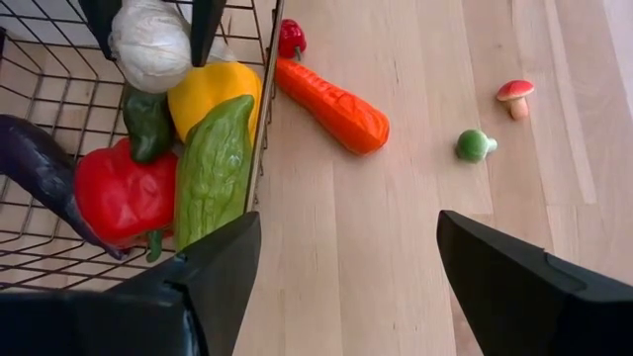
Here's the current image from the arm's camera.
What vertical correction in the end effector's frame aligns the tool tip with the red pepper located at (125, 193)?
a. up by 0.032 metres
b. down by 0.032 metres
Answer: b.
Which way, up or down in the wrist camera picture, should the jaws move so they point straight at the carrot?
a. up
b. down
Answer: a.
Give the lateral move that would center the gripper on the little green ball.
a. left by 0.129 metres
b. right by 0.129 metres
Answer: b.
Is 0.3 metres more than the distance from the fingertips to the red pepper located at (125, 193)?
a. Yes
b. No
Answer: a.
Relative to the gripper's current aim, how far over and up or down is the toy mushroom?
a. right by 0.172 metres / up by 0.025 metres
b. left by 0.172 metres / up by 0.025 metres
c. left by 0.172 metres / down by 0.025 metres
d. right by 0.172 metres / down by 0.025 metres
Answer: a.
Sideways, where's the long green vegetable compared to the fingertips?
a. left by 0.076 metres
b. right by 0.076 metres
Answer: a.
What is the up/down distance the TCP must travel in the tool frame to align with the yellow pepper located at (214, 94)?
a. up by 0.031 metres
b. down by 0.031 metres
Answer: a.
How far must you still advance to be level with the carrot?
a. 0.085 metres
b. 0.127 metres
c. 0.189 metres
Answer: c.
